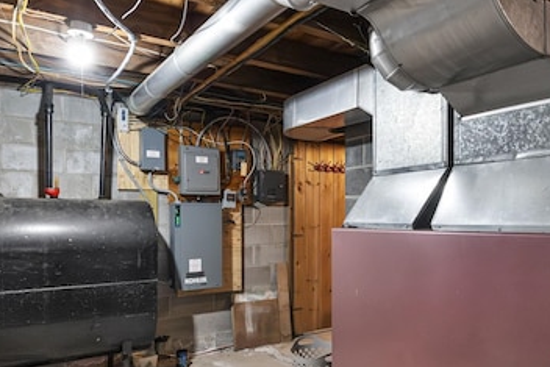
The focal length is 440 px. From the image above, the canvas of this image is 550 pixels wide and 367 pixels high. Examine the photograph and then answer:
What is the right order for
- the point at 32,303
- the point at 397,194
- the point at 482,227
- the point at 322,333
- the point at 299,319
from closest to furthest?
the point at 482,227, the point at 397,194, the point at 32,303, the point at 322,333, the point at 299,319

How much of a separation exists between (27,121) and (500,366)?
11.2 ft

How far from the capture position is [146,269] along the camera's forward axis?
3.00 m

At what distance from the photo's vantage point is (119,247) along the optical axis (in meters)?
2.92

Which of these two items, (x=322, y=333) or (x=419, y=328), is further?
(x=322, y=333)

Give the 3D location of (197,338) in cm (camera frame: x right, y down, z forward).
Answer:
(-68, 138, 387)

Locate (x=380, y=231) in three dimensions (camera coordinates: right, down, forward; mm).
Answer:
(483, 224, 1980)

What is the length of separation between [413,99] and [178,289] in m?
2.44

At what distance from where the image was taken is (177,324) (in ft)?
12.4

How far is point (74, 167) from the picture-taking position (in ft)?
11.5

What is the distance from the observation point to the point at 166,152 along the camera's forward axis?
377cm

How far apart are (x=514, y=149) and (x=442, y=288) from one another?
620 millimetres

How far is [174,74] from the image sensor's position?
266cm

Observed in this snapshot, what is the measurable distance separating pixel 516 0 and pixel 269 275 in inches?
130

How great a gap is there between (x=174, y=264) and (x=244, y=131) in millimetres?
1377

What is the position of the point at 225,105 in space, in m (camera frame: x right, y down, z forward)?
(-0.42, -0.67, 3.90)

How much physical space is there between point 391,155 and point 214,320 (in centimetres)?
245

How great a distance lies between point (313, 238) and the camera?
4490mm

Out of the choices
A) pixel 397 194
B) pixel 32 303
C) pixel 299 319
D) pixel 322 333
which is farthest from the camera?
pixel 299 319

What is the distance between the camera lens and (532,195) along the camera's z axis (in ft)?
5.11

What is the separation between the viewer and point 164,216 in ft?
12.5

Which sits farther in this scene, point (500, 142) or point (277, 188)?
point (277, 188)

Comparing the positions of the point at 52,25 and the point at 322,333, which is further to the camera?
the point at 322,333
